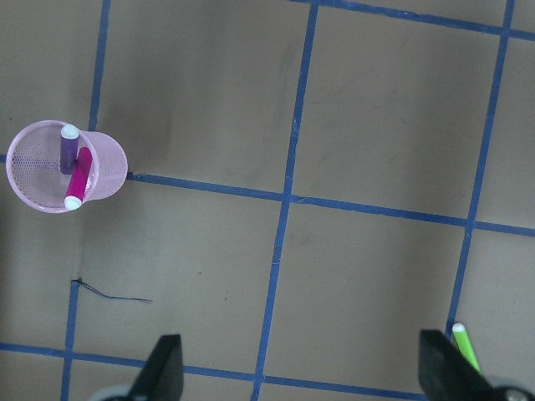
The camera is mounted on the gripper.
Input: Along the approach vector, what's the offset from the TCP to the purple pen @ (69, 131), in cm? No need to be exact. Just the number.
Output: 21
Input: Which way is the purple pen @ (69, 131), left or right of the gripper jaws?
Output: left
